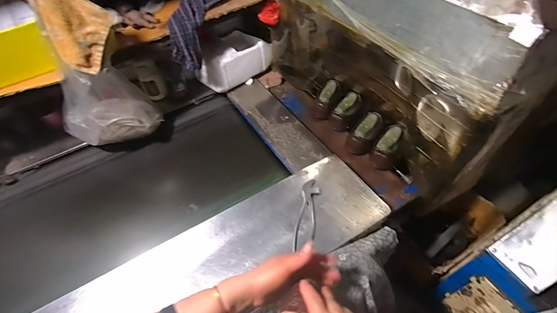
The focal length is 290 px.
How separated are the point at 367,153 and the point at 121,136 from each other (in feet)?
2.41

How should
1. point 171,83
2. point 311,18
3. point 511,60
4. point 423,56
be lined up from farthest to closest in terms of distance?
point 171,83, point 311,18, point 423,56, point 511,60

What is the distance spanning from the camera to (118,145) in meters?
0.92

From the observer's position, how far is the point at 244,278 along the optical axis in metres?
0.44

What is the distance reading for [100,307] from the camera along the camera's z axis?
599mm

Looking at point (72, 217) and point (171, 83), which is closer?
point (72, 217)

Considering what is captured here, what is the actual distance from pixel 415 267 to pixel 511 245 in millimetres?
368

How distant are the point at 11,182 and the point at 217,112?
0.64 meters

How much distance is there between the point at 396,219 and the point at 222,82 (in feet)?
2.45

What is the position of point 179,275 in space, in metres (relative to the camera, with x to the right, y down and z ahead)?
(-0.218, 0.263, 0.640)

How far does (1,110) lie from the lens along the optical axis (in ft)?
2.84

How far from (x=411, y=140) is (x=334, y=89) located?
0.31 m

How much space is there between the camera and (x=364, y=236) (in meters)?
0.68

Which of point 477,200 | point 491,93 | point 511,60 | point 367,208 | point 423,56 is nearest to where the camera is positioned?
point 511,60

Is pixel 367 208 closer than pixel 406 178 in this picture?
Yes

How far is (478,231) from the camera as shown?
1156mm

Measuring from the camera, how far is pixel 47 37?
631mm

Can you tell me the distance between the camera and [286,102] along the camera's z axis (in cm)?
110.3

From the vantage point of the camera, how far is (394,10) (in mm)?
576

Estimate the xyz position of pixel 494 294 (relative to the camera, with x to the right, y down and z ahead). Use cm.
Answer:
(59.0, 37.9, 78.6)

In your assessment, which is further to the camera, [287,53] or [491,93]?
[287,53]

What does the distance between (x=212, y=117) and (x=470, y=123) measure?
2.479 ft

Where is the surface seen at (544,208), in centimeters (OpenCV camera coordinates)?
(65.4, 12.7, 70.8)
